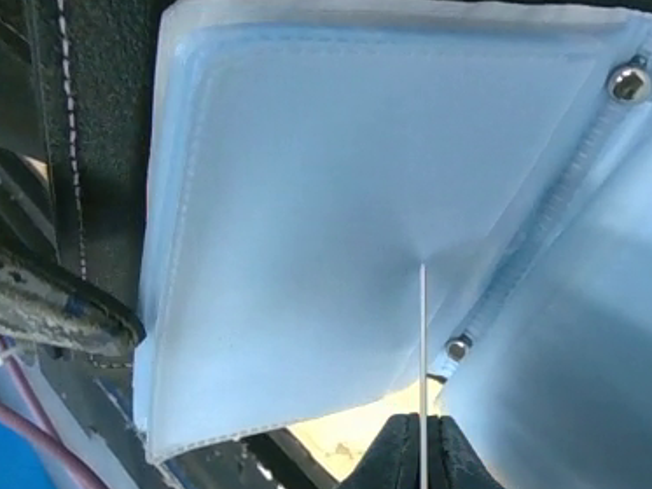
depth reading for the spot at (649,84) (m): 0.11
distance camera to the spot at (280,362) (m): 0.14
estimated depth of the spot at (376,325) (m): 0.15
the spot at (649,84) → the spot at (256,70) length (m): 0.06
